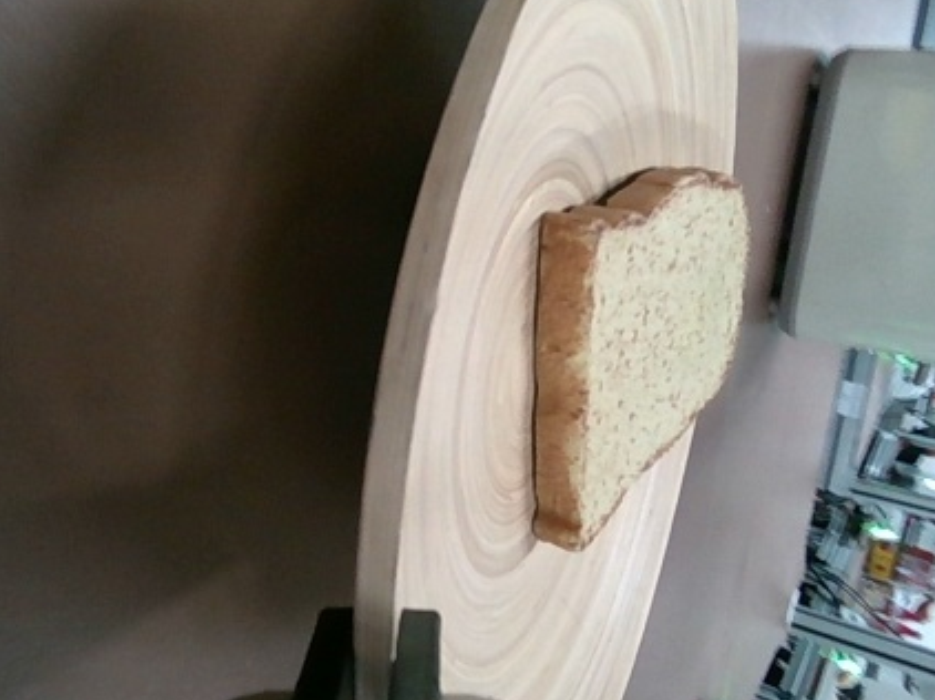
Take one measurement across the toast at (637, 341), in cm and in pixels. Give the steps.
Real size ≈ 11.4 cm
Edge pixels: (629, 489), (647, 168)
Apparent size = √((647 − 629)² + (489 − 168)²) = 322 px
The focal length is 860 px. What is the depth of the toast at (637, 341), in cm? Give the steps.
Distance from the camera = focal length × real size / apparent size = 860 × 11.4 / 322 = 30.4 cm
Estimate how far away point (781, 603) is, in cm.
130.7
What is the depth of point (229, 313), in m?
0.20
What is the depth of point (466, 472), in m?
0.23
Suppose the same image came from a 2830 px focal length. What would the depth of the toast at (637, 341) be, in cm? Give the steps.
Distance from the camera = focal length × real size / apparent size = 2830 × 11.4 / 322 = 100.2 cm
